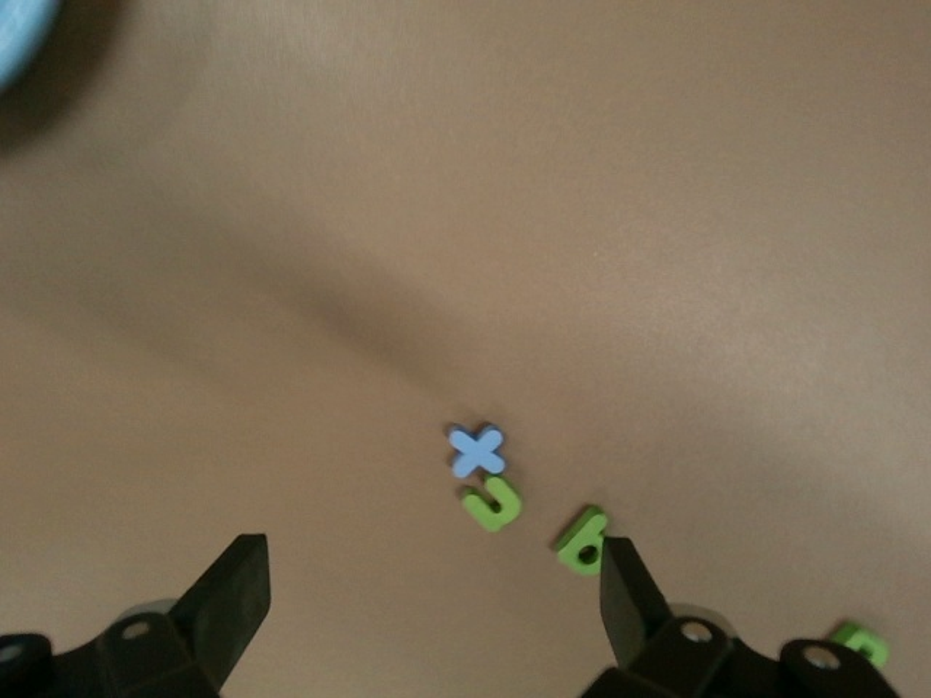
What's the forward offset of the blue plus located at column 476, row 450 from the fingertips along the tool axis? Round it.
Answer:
approx. 10 centimetres
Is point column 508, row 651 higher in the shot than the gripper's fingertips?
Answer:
no
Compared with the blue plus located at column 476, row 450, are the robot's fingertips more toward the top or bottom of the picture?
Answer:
bottom
